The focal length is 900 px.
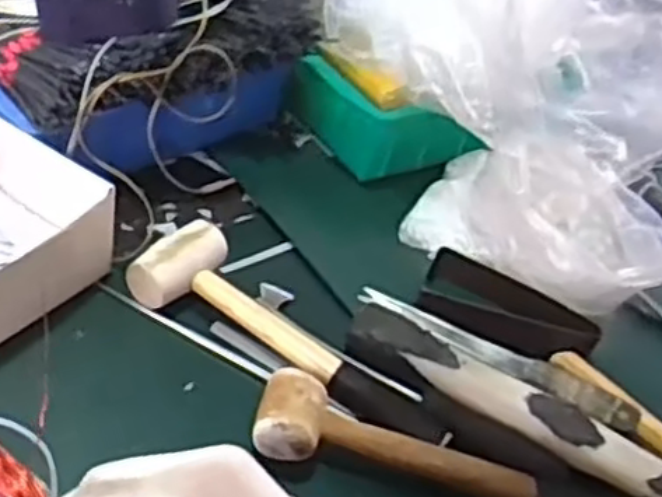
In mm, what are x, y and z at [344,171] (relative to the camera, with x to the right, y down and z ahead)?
(9, -72, 903)

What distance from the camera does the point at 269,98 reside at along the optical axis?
2.869 feet

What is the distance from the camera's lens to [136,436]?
23.97 inches

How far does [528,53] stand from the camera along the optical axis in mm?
727

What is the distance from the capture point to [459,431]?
2.188ft

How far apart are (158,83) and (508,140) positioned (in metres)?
0.296

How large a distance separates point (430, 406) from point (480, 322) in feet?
0.346

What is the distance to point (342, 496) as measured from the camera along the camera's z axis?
0.612 metres

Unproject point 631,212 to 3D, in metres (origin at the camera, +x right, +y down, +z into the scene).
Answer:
(0.244, -0.026, 0.852)

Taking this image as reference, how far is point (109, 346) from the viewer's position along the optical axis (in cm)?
65.7

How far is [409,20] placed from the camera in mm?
822

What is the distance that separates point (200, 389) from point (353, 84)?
372 millimetres

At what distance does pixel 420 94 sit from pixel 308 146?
12.3 centimetres

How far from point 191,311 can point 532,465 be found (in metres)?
0.266

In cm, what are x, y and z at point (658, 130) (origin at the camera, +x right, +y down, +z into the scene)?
(30.8, -11.0, 100.6)

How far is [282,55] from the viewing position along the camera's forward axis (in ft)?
2.745

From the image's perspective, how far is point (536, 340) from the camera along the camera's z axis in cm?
75.1
